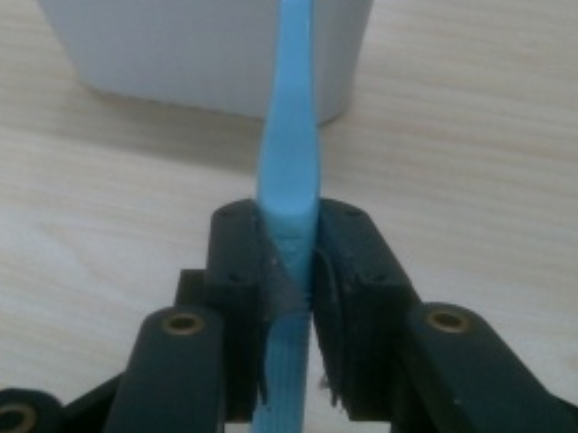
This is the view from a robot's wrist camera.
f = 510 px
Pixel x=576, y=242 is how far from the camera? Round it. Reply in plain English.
The distance between the lens and pixel x=576, y=242 is 24 centimetres.
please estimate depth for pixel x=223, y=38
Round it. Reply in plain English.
Relative to the camera, pixel x=223, y=38 sits at a depth of 20 centimetres.
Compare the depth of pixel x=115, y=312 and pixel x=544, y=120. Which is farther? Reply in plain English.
Between pixel x=115, y=312 and pixel x=544, y=120, the one lying at greater depth is pixel x=544, y=120.
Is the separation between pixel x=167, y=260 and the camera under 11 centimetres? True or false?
False
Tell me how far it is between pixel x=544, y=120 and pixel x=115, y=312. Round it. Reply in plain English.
The 3D distance between pixel x=544, y=120 and pixel x=115, y=312 comes to 23 centimetres.
